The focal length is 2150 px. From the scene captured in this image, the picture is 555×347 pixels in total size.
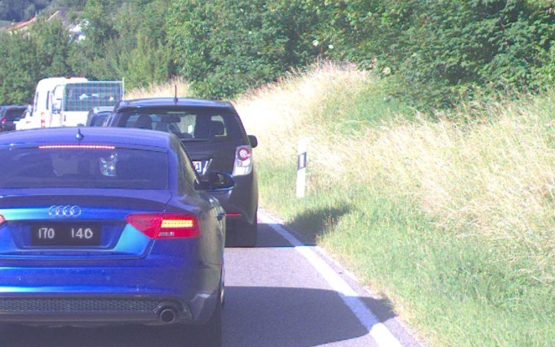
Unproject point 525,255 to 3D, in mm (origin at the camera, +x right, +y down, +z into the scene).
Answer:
(2304, 762, 19998)

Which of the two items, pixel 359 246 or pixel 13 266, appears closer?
pixel 13 266

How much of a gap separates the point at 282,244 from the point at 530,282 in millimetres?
7169

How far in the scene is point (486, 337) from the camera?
13195 mm

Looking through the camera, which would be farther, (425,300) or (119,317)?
(425,300)

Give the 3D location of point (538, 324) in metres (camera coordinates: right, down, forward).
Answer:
(1.74, 0.99, 14.28)

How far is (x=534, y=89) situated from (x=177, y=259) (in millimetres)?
28129

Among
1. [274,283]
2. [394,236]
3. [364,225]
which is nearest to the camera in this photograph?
[274,283]

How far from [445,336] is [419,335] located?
58 centimetres

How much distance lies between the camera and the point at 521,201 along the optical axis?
2230 centimetres

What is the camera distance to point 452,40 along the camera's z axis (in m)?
41.1

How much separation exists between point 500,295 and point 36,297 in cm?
501

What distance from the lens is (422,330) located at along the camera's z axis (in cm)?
1500

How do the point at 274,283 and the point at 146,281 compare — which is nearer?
the point at 146,281

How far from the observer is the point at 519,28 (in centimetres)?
4112

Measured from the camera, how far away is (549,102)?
118 feet

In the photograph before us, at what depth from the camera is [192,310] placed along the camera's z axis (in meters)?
12.5

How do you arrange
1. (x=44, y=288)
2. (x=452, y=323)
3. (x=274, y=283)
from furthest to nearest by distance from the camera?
(x=274, y=283) > (x=452, y=323) > (x=44, y=288)

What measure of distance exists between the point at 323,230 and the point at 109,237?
14017mm

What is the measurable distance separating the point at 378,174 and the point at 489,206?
411 inches

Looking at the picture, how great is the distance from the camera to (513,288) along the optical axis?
1654 cm

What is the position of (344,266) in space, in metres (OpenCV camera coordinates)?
(0.65, 0.89, 20.79)

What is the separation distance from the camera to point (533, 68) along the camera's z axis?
40.5 m
